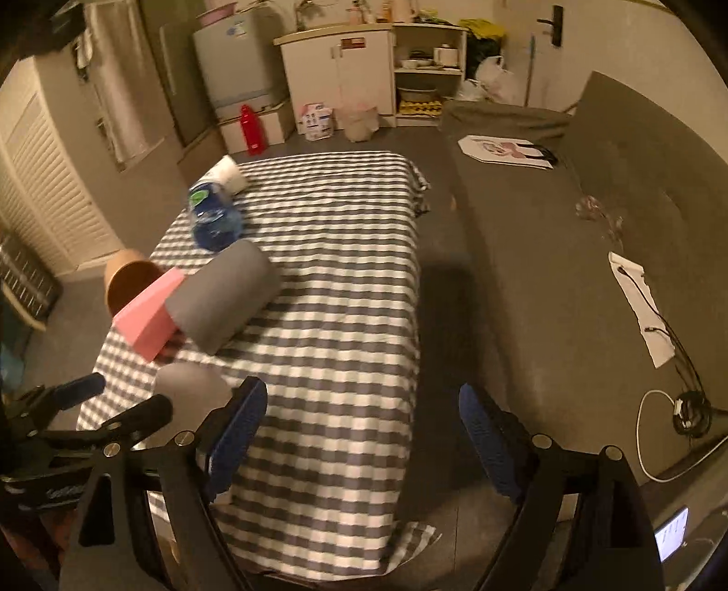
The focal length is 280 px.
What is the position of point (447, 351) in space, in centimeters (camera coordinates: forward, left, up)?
(78.6, -24.1, -16.1)

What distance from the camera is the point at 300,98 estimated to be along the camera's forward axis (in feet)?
5.244

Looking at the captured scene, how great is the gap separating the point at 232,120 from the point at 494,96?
5.963 ft

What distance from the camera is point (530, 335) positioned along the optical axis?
0.461m

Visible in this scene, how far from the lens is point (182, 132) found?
4.298 feet

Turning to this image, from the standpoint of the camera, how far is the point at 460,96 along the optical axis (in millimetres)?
1519

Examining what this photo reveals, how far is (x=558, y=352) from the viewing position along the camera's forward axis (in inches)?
16.92

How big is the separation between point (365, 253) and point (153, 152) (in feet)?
5.029

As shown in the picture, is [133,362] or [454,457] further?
[454,457]

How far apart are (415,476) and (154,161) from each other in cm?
178.5

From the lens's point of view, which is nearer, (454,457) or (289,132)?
(454,457)

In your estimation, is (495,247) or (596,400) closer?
(596,400)

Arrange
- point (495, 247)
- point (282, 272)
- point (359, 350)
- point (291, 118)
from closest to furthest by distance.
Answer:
point (359, 350) < point (282, 272) < point (495, 247) < point (291, 118)

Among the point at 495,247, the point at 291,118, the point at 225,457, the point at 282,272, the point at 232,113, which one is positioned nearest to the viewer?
the point at 225,457

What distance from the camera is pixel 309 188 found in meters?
0.410

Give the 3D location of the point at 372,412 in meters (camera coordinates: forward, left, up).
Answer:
(0.206, -0.007, -0.090)

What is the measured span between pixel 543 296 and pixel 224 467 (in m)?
0.606

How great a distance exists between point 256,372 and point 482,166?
0.895 metres

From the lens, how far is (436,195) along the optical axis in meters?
1.245

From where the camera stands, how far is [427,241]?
1.062m

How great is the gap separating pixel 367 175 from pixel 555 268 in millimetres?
464

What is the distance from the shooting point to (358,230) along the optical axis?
0.336m

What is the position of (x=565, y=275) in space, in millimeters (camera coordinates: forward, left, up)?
(525, -456, 48)
